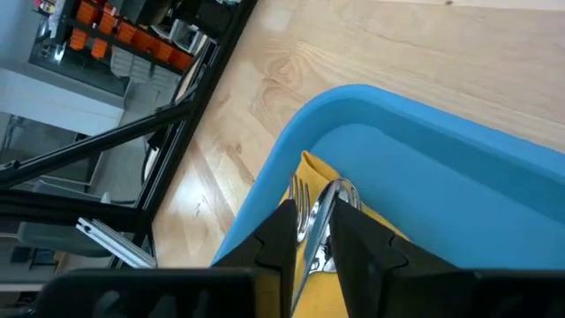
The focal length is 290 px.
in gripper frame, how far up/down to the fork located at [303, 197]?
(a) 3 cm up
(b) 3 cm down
(b) 3 cm down
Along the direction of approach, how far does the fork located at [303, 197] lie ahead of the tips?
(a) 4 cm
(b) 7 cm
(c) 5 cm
(b) 7 cm
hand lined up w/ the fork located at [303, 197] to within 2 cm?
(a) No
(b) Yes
(a) No
